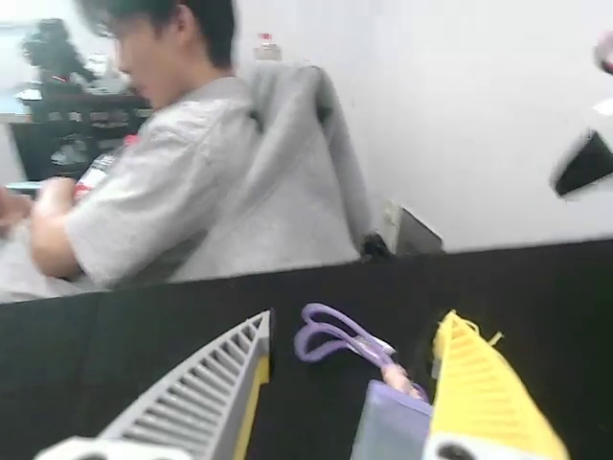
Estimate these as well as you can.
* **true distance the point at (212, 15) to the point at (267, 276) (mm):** 407
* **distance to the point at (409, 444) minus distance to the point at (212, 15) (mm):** -342
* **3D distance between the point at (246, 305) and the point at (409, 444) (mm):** 218
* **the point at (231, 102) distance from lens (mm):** 638
